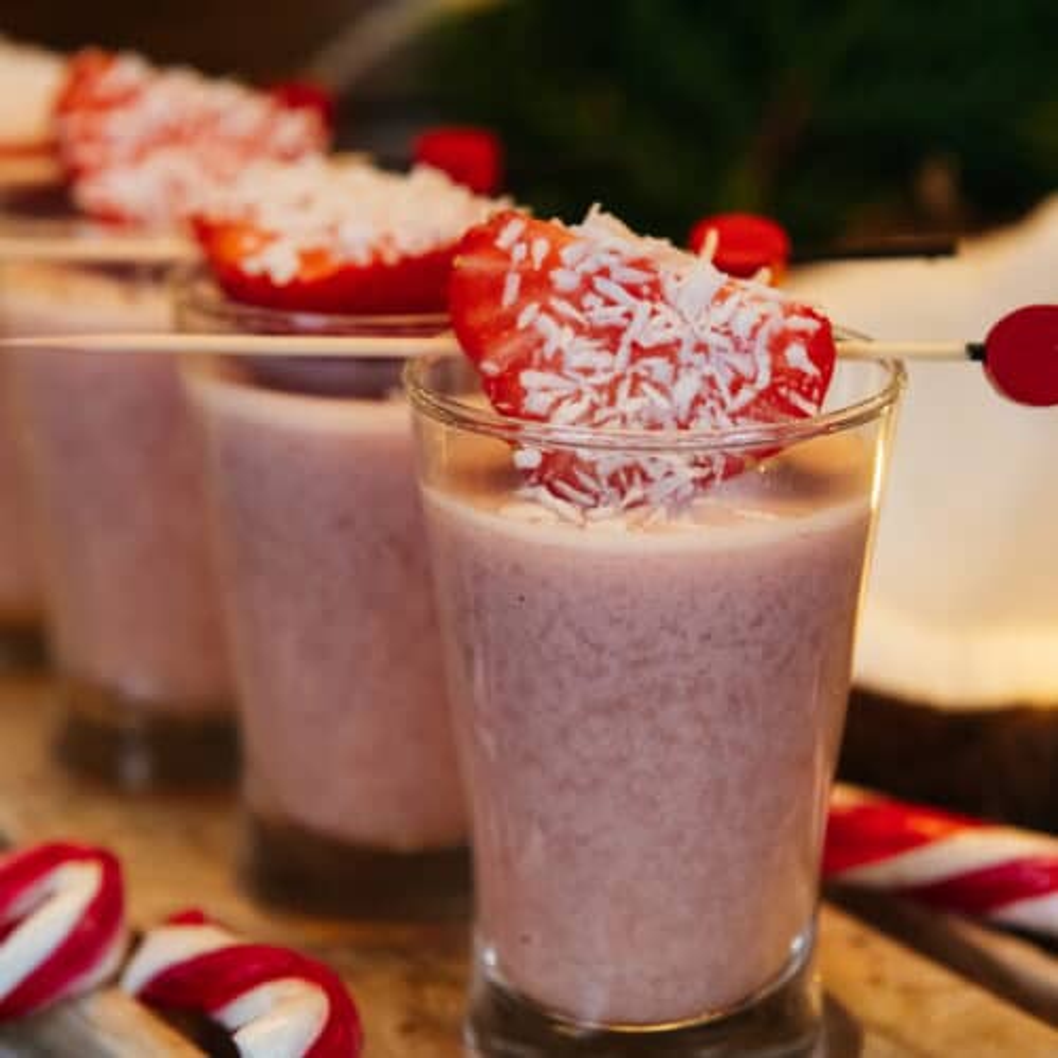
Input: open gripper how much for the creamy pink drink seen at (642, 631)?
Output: 4.0cm
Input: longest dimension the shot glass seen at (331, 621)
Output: 7.1cm
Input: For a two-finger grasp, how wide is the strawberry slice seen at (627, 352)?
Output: 2.6cm
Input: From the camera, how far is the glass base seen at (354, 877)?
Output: 34.2cm
